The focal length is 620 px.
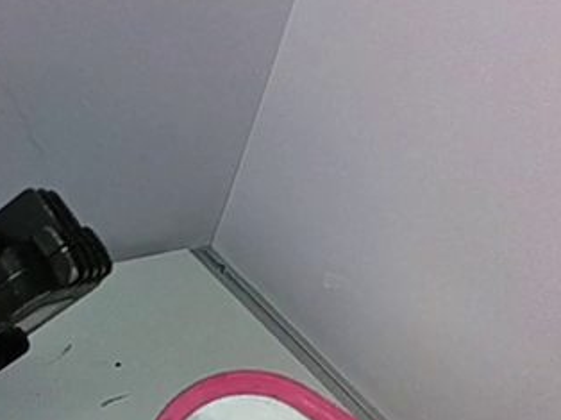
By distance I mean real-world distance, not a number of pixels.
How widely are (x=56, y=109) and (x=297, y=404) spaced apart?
1.347ft

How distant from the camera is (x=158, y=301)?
571mm

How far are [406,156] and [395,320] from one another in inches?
5.80

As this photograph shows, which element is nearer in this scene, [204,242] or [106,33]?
[106,33]

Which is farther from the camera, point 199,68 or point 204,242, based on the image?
point 204,242

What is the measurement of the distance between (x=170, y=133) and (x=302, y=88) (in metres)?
0.137

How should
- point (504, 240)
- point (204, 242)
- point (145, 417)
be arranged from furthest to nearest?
point (204, 242)
point (504, 240)
point (145, 417)

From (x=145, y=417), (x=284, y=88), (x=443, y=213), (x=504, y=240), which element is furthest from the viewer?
(x=284, y=88)

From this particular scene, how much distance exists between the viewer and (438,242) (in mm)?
516

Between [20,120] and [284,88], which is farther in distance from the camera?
[284,88]

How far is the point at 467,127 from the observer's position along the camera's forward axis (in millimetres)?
487

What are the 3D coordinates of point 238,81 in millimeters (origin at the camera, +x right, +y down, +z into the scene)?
(-40, -128, 604)

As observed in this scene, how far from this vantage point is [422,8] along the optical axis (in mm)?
499

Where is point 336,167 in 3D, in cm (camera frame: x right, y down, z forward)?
(5.4, -4.1, 58.3)

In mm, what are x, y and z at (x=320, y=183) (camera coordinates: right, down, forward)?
(39, -26, 599)

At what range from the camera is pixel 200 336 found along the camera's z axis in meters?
0.547

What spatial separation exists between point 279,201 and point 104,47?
24.5 cm

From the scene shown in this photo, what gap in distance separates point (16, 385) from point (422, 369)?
347 millimetres

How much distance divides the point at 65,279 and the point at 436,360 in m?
0.461

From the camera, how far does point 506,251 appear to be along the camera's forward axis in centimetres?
47.4

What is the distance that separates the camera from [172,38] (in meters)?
0.522

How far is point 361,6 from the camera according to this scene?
54.1 centimetres

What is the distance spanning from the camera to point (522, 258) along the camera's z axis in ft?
1.524
